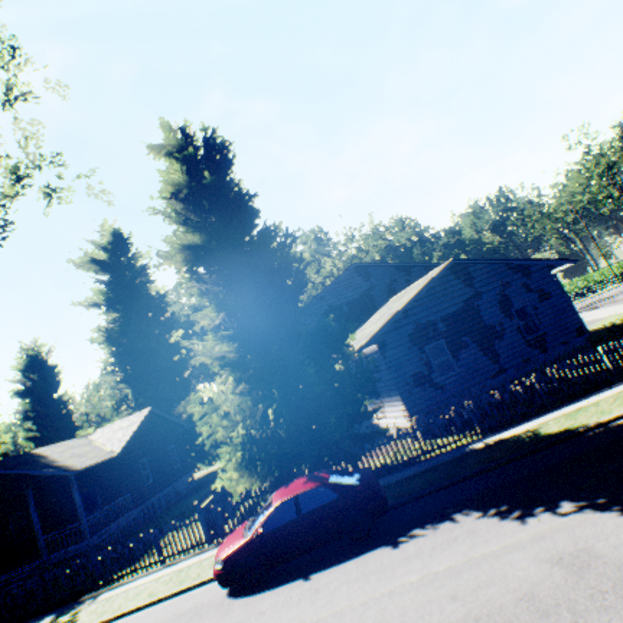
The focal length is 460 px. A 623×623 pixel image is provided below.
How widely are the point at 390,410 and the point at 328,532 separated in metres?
10.2

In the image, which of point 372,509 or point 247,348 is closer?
point 372,509

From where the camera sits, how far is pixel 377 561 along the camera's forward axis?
1074 cm

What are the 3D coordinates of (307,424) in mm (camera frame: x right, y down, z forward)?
(-191, 3889, 16531)

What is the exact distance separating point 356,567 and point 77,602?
488 inches

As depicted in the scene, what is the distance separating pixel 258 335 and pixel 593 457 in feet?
34.7

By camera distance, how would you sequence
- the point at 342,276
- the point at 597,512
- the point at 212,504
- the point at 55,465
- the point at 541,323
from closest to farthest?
the point at 597,512 < the point at 212,504 < the point at 541,323 < the point at 55,465 < the point at 342,276

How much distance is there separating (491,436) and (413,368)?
5051mm

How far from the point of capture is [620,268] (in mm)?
68927

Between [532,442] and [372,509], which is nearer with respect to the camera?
[372,509]

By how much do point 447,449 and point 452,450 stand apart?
85 cm

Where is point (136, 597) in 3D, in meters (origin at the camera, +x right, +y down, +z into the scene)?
(-5.48, 8.80, 14.84)

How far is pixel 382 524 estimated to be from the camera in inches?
506

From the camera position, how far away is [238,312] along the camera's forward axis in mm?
16530

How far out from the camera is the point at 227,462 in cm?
1637

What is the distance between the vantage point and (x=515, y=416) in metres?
17.0

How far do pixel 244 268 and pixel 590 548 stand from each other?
38.4 feet

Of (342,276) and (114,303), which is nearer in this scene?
(342,276)

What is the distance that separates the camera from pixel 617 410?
45.1ft

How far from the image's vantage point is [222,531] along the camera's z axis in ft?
57.6

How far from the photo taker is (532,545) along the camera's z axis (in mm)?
8833

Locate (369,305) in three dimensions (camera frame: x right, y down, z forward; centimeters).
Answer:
(390, -52, 3209)

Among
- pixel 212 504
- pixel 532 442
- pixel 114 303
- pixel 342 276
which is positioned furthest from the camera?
pixel 114 303
